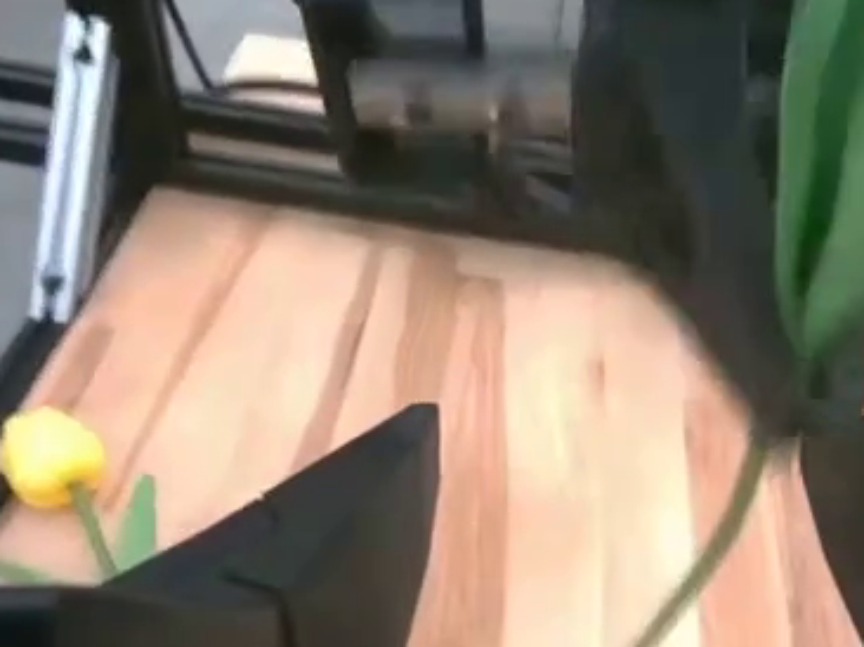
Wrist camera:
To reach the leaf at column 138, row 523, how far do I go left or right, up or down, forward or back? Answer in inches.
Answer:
Left: 7.2 inches / down: 5.7 inches / forward: 6.7 inches
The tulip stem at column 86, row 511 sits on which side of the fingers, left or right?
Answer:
Left
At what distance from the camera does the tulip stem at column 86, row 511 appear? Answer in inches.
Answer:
Approx. 12.5 inches
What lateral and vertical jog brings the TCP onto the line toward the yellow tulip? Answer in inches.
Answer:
Left: 8.4 inches / down: 4.4 inches
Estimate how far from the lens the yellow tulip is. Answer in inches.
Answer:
Approx. 12.3 inches
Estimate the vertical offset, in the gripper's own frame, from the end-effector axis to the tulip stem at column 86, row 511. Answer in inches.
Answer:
Down: 5.4 inches
